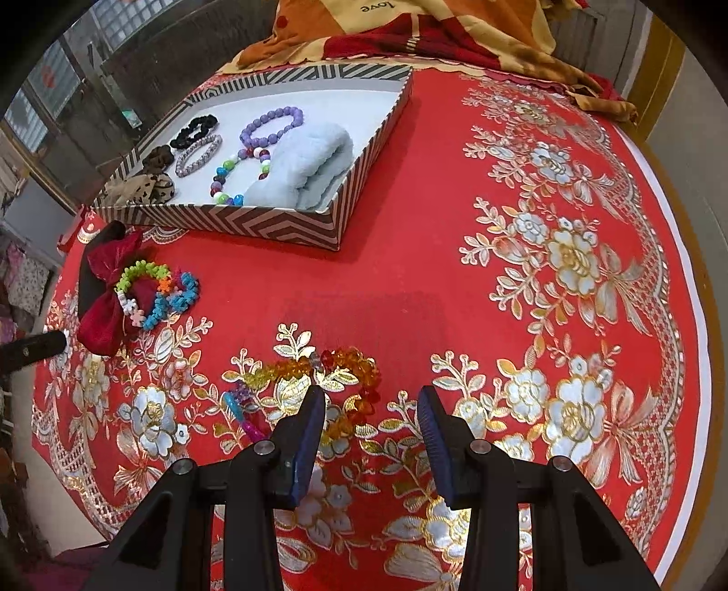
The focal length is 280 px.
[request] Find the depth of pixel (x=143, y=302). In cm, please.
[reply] 15.3
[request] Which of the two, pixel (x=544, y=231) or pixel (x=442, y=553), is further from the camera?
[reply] pixel (x=544, y=231)
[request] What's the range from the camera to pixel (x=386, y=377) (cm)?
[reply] 14.0
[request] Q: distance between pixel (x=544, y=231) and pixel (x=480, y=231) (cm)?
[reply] 5.2
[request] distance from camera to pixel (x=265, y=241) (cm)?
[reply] 17.5
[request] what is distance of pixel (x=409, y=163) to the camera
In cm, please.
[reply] 18.9
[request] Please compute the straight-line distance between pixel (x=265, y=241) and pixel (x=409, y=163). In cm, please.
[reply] 12.2
